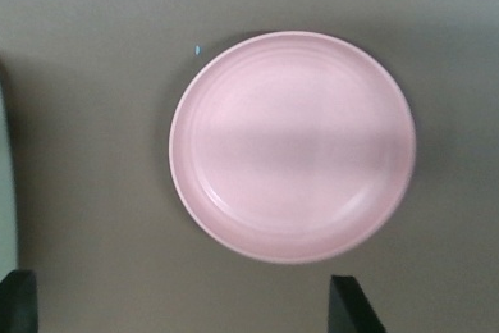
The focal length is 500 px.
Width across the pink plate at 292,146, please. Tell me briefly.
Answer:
It's about 206 millimetres across.
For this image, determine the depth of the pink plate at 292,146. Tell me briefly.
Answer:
I'd estimate 428 millimetres.
